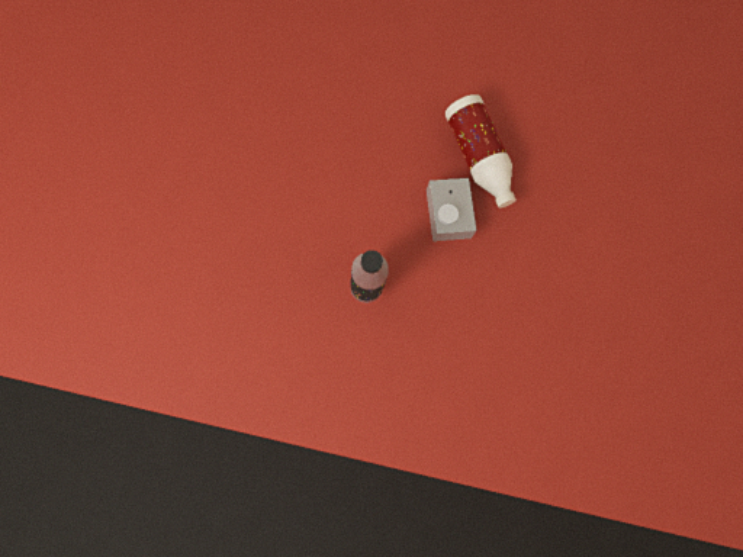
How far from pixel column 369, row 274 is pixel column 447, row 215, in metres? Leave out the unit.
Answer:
0.195
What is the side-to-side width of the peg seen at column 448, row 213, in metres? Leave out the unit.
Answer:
0.032
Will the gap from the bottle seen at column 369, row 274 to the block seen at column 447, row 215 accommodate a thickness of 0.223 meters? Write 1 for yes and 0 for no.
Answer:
0
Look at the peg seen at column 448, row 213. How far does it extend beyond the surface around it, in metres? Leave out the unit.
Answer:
0.009
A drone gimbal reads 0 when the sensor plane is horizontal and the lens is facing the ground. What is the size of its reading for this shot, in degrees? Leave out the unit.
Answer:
15
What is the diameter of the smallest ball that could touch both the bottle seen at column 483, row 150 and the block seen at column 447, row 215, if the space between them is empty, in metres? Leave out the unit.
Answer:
0.012
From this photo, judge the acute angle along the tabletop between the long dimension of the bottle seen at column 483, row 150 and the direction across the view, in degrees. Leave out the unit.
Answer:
69
